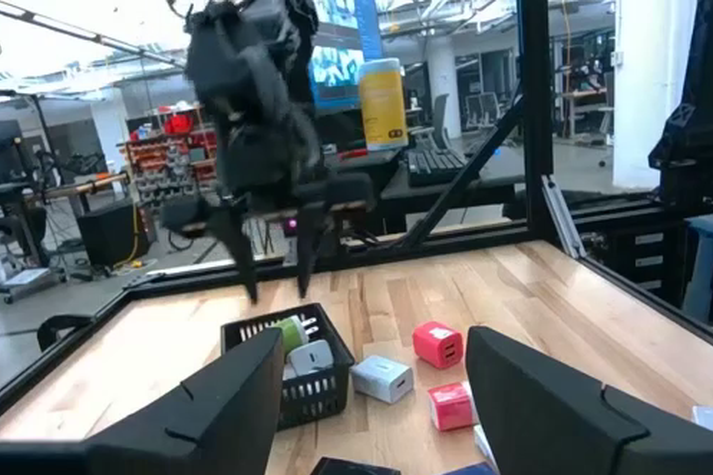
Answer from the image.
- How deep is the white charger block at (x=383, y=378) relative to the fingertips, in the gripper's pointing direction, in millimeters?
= 260
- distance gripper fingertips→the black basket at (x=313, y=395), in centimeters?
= 29.9
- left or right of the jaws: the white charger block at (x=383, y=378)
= right
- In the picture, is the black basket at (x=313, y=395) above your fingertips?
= no
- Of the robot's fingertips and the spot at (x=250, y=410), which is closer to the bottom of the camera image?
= the spot at (x=250, y=410)
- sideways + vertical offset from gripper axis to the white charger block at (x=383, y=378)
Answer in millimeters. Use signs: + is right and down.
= 32, 184
